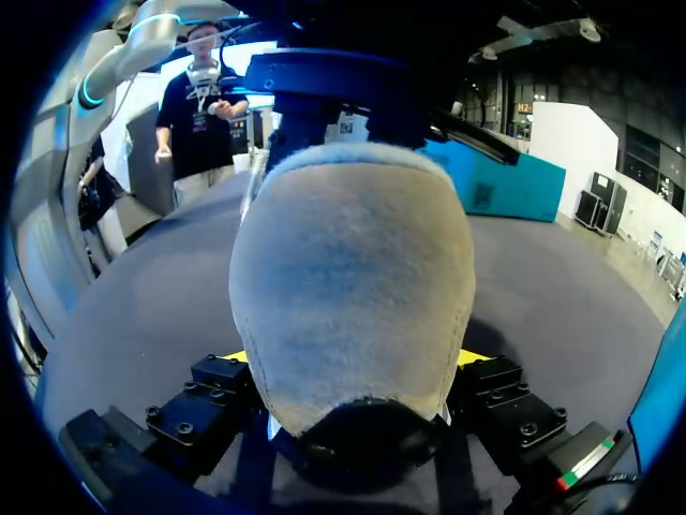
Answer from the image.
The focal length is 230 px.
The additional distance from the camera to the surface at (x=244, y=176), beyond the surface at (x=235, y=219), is 0.35 m.
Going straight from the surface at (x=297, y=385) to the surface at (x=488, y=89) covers 7.73 m.
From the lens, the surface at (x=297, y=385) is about 0.05 m away.
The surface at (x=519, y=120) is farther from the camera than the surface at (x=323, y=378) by 4.01 m.
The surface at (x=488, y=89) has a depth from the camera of 4.32 m.
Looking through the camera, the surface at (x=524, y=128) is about 4.02 m away.
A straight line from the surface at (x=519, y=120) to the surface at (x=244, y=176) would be 6.91 m long.
